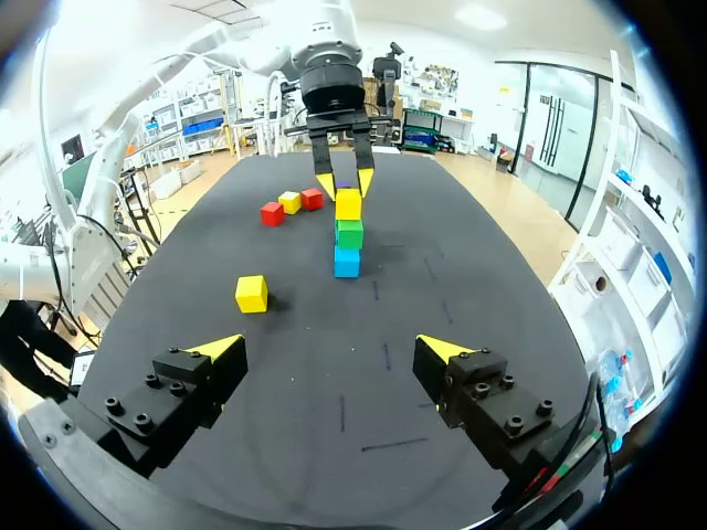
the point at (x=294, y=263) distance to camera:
0.318 m
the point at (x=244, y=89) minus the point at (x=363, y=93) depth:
2.955 m
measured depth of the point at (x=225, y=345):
0.087 m
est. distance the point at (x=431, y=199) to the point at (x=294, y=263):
0.342 m
